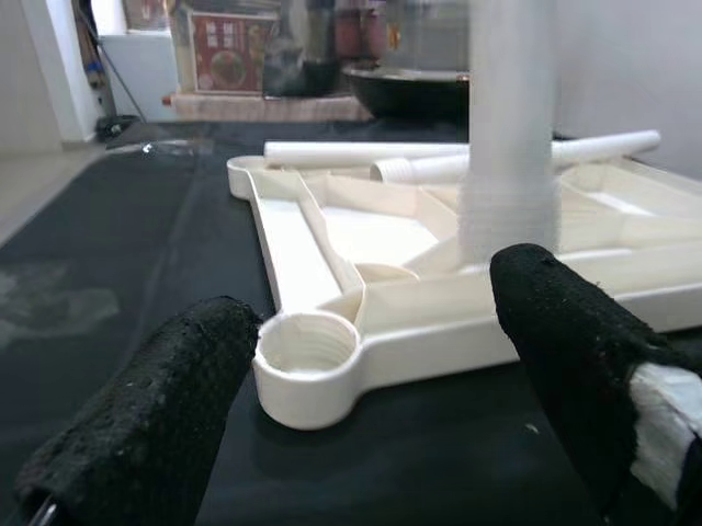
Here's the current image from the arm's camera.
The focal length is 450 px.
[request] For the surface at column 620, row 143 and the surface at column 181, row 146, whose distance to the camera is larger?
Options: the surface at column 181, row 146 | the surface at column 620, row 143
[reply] the surface at column 181, row 146
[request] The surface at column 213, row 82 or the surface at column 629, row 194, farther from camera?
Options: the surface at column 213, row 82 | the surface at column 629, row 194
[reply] the surface at column 213, row 82
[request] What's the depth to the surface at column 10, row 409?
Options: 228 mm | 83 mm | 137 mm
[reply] 228 mm
